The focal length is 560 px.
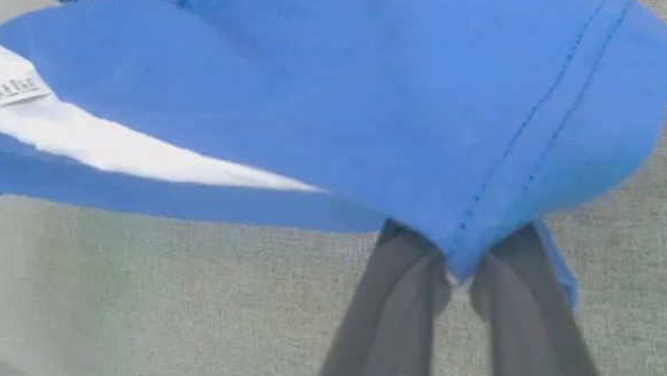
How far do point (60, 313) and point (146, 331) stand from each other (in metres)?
0.094

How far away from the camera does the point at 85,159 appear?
0.200 metres

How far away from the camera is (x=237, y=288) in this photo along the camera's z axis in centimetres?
25.3

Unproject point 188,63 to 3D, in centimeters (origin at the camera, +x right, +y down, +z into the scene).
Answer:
(-4.8, -4.2, 19.8)

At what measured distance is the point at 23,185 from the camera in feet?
0.759

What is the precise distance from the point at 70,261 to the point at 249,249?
0.523 ft

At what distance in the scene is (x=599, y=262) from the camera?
0.148 meters

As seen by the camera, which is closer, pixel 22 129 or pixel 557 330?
pixel 557 330

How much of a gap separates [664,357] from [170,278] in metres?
0.218

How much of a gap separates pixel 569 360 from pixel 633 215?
9.7 centimetres

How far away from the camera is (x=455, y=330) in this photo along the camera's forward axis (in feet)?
0.580

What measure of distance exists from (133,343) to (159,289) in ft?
0.108

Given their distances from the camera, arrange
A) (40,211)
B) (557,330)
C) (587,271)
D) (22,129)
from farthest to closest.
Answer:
(40,211)
(22,129)
(587,271)
(557,330)

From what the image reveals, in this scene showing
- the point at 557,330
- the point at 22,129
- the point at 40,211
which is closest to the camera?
the point at 557,330

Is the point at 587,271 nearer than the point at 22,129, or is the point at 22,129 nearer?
the point at 587,271

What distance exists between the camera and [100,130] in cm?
20.0

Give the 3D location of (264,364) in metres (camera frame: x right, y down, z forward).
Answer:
(-0.025, 0.068, 0.240)

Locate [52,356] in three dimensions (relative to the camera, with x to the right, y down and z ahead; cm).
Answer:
(-15.5, 9.3, 36.7)

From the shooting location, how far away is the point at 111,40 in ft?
0.723

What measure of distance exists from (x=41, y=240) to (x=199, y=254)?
6.58 inches

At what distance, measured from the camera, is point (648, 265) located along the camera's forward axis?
0.139 metres

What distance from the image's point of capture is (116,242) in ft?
1.064
